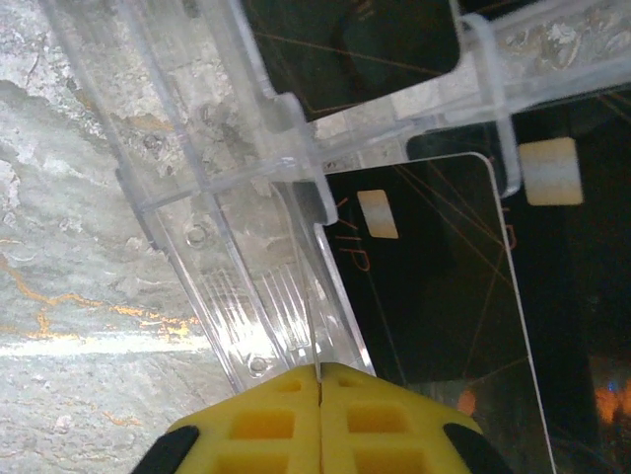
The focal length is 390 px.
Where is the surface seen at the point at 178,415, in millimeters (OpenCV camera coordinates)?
(-59, 76, 165)

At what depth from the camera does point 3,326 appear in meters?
0.145

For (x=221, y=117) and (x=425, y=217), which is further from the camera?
(x=221, y=117)

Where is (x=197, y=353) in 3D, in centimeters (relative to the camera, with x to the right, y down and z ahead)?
(-4.9, 4.8, 15.9)

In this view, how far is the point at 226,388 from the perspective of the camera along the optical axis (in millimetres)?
165

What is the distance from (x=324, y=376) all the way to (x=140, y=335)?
0.101 meters

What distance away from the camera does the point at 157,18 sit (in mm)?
126

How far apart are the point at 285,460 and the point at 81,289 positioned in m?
0.124

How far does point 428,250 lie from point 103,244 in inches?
4.77

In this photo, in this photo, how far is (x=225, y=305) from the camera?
15.5 centimetres

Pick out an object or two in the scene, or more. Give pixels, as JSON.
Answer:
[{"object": "clear plastic rack", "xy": [237, 197]}]

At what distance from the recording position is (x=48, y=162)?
0.133m

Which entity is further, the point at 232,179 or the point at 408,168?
the point at 232,179

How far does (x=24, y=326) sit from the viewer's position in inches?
5.73

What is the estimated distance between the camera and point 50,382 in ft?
0.501

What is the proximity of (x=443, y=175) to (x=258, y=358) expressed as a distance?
12.3 cm

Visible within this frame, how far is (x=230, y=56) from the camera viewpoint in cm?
13.2
